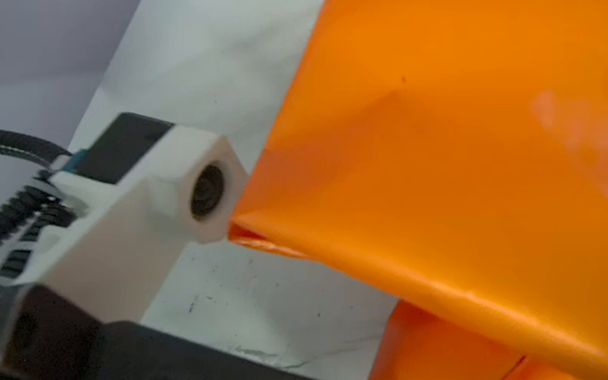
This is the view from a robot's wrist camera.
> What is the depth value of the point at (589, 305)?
Approximately 0.085 m
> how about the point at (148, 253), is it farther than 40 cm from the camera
No
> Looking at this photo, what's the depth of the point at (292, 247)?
Approximately 0.143 m
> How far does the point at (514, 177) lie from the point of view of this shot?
Approximately 0.102 m
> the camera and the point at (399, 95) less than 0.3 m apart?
Yes
